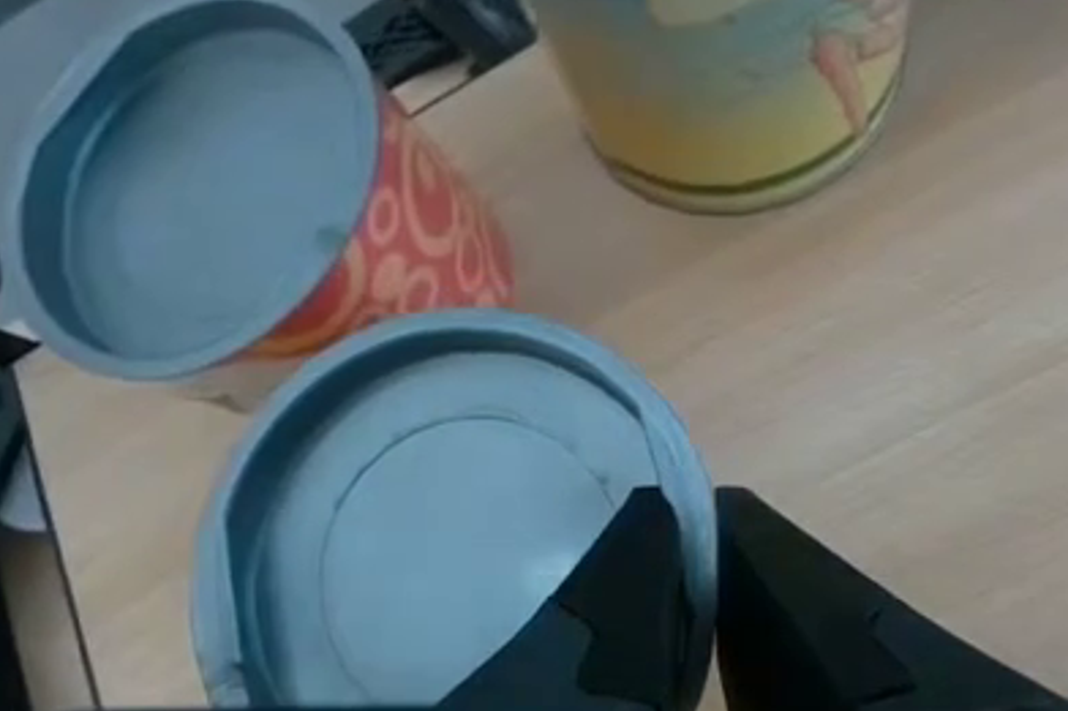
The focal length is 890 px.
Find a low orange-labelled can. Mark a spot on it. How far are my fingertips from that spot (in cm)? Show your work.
Where the fingertips would meet: at (692, 531), depth ≈ 11.0 cm
Low orange-labelled can: at (249, 216), depth ≈ 13.8 cm
Ahead = object depth − fingertip depth = 13.8 − 11.0 = 2.8 cm
Right of the fingertips ≈ -6.7 cm
Down from the fingertips ≈ -4.4 cm
Total distance = √(ahead² + right² + down²) = √(2.8² + (-6.7)² + (-4.4)²) = 8.5 cm
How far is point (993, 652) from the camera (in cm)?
14.9
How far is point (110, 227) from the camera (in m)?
0.144
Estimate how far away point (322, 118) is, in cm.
13.8
